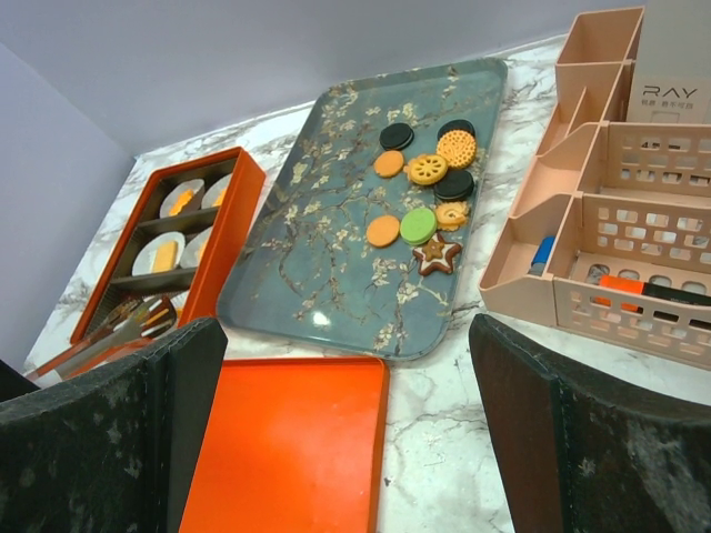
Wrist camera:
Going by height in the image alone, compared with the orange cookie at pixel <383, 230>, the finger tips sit lower.
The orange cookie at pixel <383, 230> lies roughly 37.4 centimetres from the fingertips.
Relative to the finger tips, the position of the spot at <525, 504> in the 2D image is lower.
